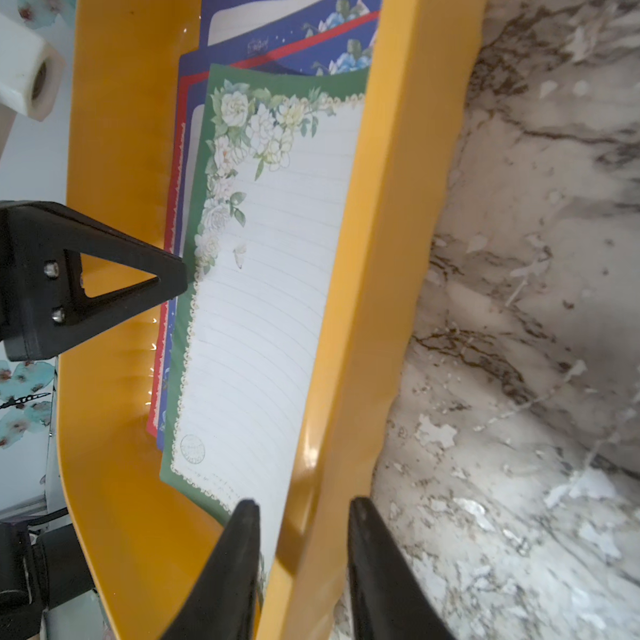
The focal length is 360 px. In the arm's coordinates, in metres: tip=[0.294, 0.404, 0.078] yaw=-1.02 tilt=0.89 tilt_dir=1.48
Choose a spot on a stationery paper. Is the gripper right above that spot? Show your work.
Stationery paper: pixel (278, 123)
Spot straight below the gripper: (296, 522)
Gap right in the image ≈ -0.052 m
Gap up in the image ≈ 0.134 m
Image right, in the arm's axes = (cos(yaw), sin(yaw)) = (cos(-1.02), sin(-1.02)) = (0.523, -0.852)
Image up, in the arm's axes = (-sin(yaw), cos(yaw)) = (0.852, 0.523)
Move = gap right × image right + gap up × image up = -0.052 × (0.523, -0.852) + 0.134 × (0.852, 0.523) = (0.087, 0.114) m
New position = tip + move = (0.294, 0.404) + (0.087, 0.114) = (0.381, 0.518) m
Length of the move = √(0.087² + 0.114²) = 0.143 m
Lined up (within 0.02 m)? 0.143 ≥ 0.02, so no
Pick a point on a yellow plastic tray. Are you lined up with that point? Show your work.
Yellow plastic tray: pixel (147, 534)
Spot straight below the gripper: (296, 522)
Gap right in the image ≈ -0.174 m
Gap up in the image ≈ -0.082 m
Image right, in the arm's axes = (cos(yaw), sin(yaw)) = (cos(-1.02), sin(-1.02)) = (0.523, -0.852)
Image up, in the arm's axes = (-sin(yaw), cos(yaw)) = (0.852, 0.523)
Move = gap right × image right + gap up × image up = -0.174 × (0.523, -0.852) + (-0.082) × (0.852, 0.523) = (-0.161, 0.105) m
New position = tip + move = (0.294, 0.404) + (-0.161, 0.105) = (0.133, 0.509) m
Length of the move = √((-0.161)² + 0.105²) = 0.192 m
Lined up (within 0.02 m)? 0.192 ≥ 0.02, so no
